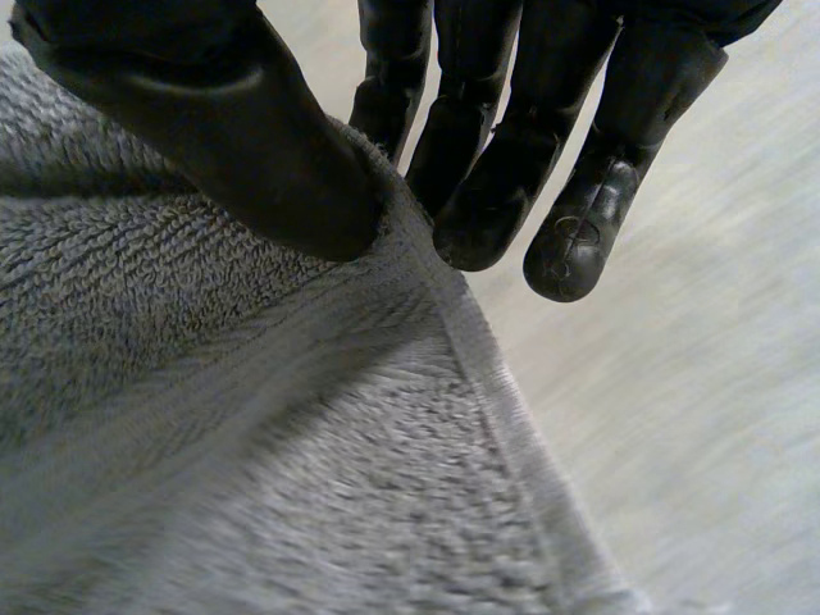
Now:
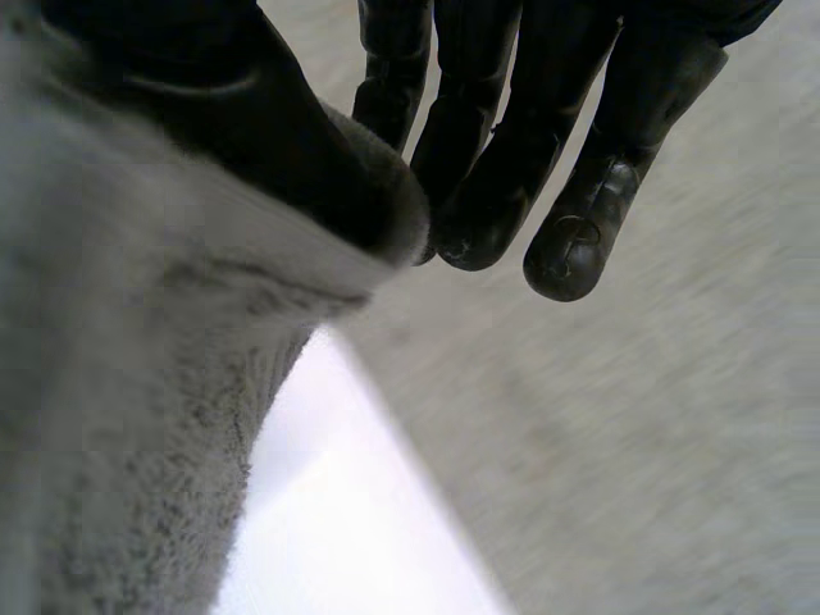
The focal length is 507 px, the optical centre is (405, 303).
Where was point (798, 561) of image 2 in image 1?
out of view
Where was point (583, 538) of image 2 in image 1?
out of view
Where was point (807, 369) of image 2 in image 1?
[649, 471]
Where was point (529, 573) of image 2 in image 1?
out of view
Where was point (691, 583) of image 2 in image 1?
out of view
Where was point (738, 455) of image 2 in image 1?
[602, 560]
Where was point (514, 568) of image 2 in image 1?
out of view
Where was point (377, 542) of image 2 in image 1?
out of view
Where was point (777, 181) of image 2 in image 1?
[603, 303]
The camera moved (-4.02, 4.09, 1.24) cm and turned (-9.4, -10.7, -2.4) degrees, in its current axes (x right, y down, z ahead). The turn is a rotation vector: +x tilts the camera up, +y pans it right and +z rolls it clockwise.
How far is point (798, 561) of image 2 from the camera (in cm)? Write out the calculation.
In image 1: out of view, so can't triangulate
Estimated depth ≈ 49.1 cm
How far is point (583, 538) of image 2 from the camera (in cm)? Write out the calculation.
In image 1: out of view, so can't triangulate
Estimated depth ≈ 56.2 cm
